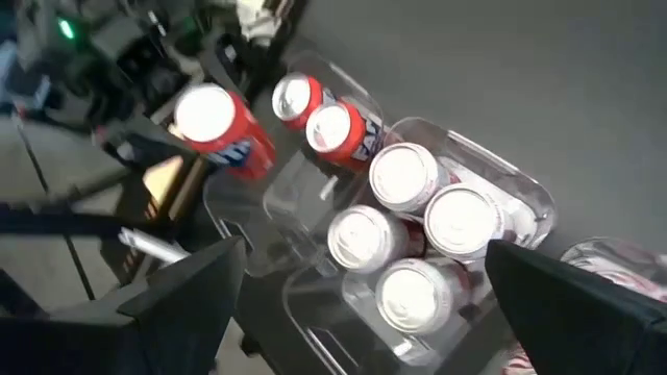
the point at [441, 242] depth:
27.6 centimeters
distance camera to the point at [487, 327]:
36.0 centimeters
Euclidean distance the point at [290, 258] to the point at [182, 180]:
30.3 centimeters
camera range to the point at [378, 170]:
31.5 centimeters
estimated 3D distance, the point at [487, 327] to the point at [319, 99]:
30.7 centimeters
